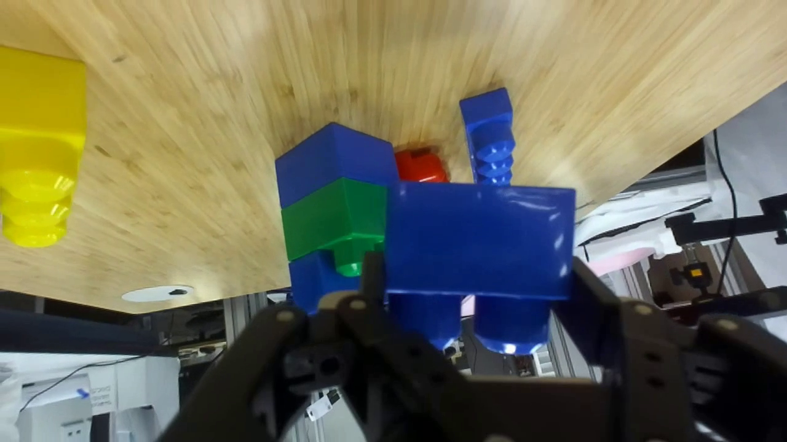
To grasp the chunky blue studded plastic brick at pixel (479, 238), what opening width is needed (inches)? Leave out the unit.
1.4
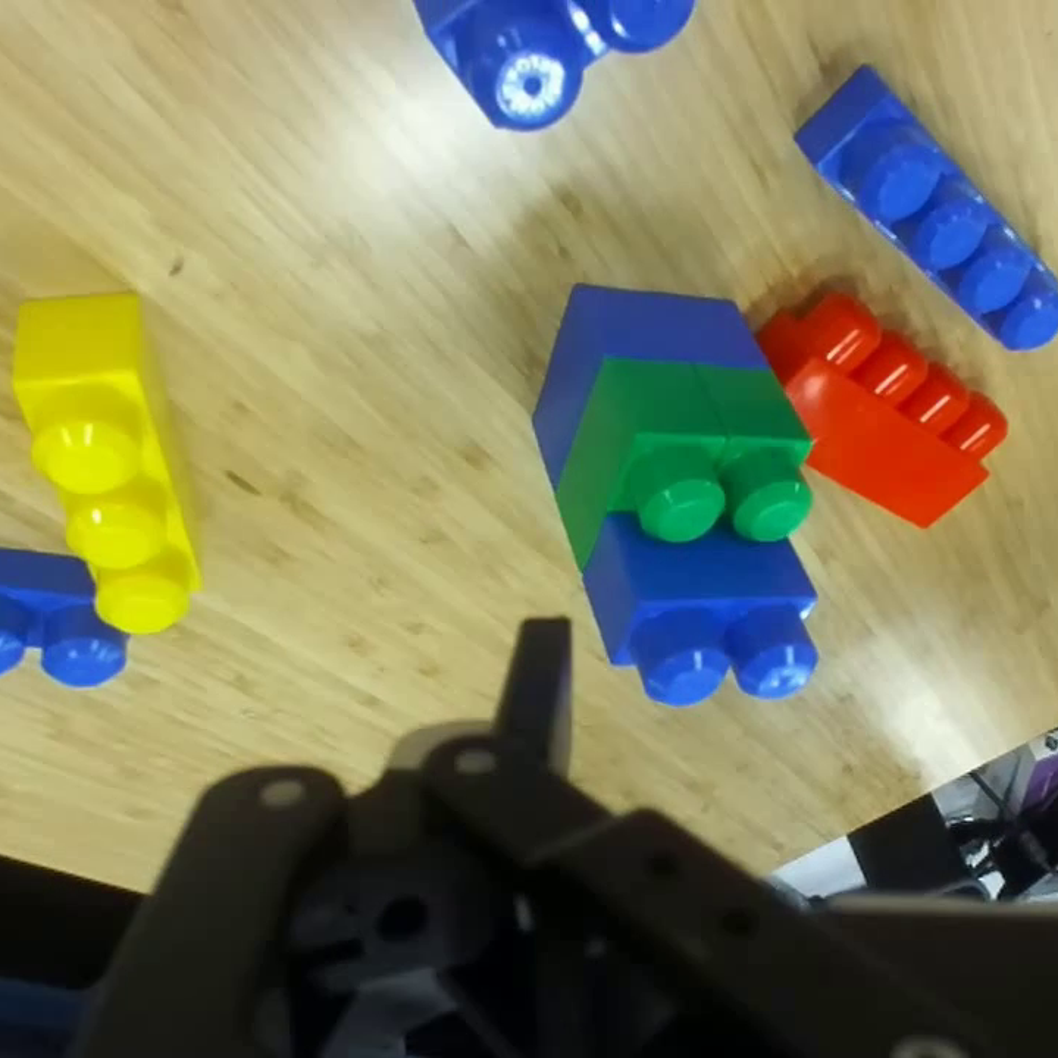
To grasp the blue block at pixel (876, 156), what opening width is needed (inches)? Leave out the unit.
1.2
